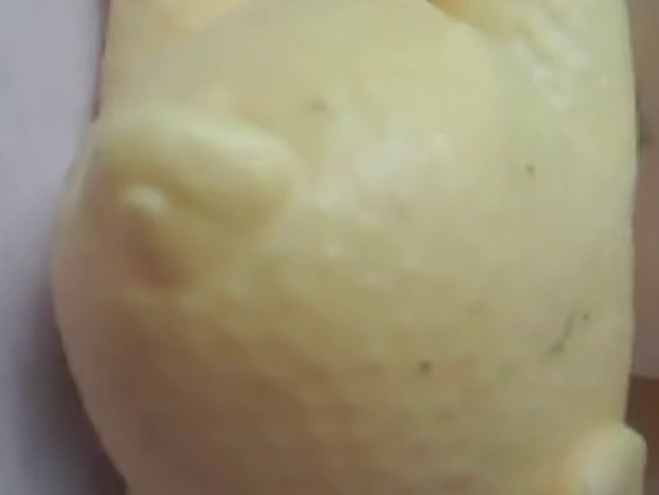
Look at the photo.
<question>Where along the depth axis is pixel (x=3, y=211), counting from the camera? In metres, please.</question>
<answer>0.168 metres.</answer>
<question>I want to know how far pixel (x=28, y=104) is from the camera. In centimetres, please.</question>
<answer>17.1 centimetres.</answer>
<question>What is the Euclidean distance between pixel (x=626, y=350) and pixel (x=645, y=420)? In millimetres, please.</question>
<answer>111 millimetres.</answer>
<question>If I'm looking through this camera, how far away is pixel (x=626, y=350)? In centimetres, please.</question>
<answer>15.3 centimetres.</answer>
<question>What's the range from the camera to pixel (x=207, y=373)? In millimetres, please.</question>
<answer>124 millimetres.</answer>
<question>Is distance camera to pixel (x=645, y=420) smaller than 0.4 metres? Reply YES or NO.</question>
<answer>YES.</answer>
